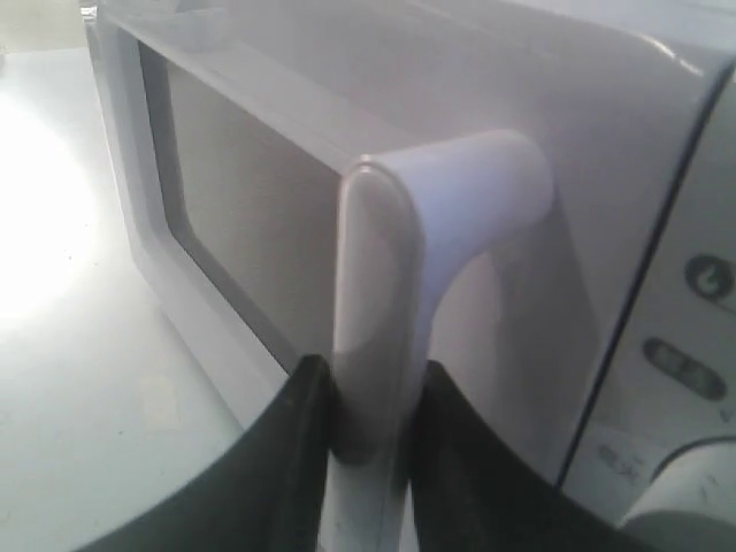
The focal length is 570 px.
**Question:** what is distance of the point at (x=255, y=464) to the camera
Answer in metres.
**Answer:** I'd estimate 0.074 metres.

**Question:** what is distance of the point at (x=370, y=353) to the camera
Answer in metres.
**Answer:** I'd estimate 0.100 metres.

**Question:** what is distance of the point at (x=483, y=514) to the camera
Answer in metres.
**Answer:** I'd estimate 0.066 metres.

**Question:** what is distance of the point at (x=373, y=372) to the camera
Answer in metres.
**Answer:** I'd estimate 0.101 metres.

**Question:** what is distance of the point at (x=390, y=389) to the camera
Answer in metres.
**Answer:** I'd estimate 0.100 metres.

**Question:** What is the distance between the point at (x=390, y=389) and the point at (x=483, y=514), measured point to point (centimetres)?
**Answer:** It comes to 3.6 centimetres.

